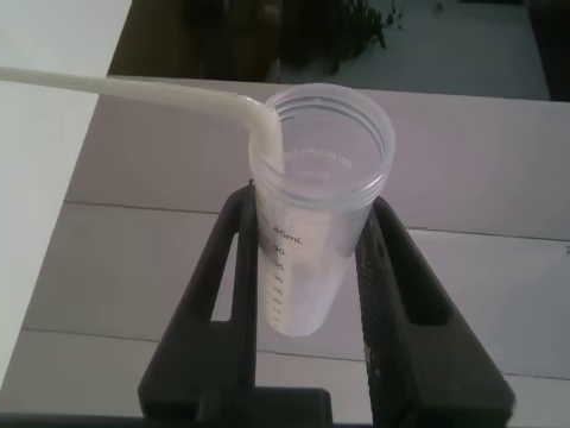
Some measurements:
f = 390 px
depth order the spot at pixel [321, 35] vs the spot at pixel [86, 43] - farther - the spot at pixel [321, 35]
nearer item, the spot at pixel [457, 237] vs the spot at pixel [179, 45] - the spot at pixel [457, 237]
the spot at pixel [86, 43] ↔ the spot at pixel [179, 45] distance - 291 cm
deeper object, the spot at pixel [546, 89] vs the spot at pixel [96, 309] - the spot at pixel [546, 89]
the spot at pixel [96, 309] ↔ the spot at pixel [457, 237] distance - 110 cm
estimated 3D distance, the spot at pixel [69, 290] to the spot at pixel [546, 89] - 412 cm
viewer distance to the spot at pixel [69, 290] - 108 cm
